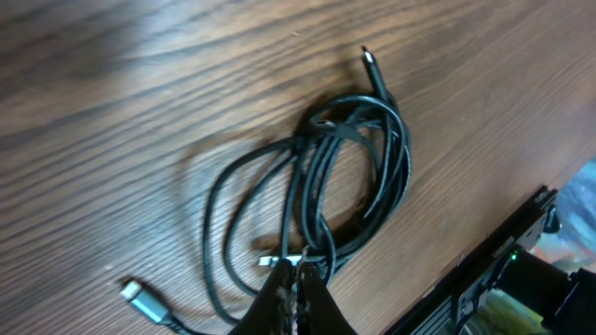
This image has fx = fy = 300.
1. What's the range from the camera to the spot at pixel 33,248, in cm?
Approximately 13.0 centimeters.
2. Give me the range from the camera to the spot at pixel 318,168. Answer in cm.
It's 18.8 centimeters away.
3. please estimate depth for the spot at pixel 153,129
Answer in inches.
5.4 inches, roughly.
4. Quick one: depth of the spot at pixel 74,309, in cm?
The depth is 14.9 centimeters.
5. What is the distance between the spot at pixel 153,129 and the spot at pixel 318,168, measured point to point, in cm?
Estimated: 9.5 centimeters.
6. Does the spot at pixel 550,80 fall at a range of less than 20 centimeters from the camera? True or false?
False
